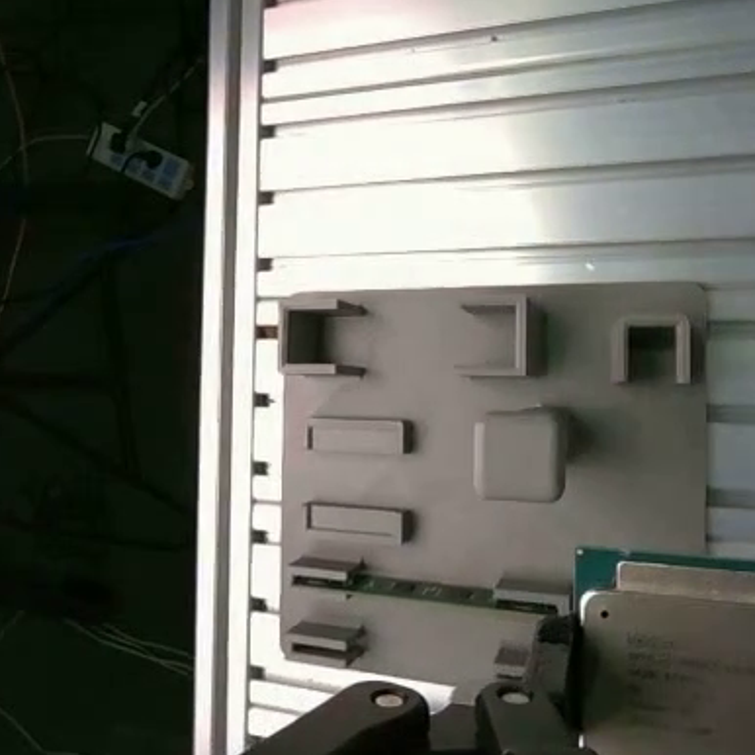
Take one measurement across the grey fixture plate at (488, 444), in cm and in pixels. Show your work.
Real span ~ 19.3 cm
Edges: (282, 484), (705, 484)
Span in pixels = 705 - 282 = 423 px
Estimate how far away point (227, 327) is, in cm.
40.9
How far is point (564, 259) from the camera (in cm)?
35.7
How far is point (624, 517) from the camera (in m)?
0.338
